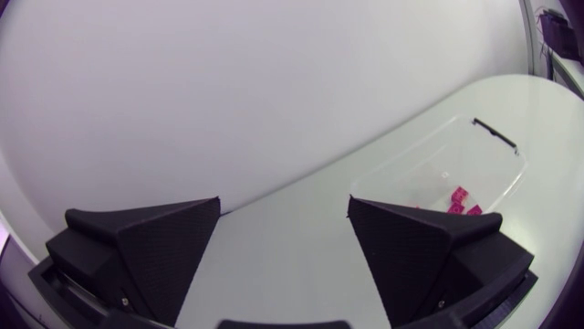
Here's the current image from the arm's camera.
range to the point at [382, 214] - 73 millimetres.
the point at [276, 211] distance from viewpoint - 625 millimetres.
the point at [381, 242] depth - 72 millimetres.
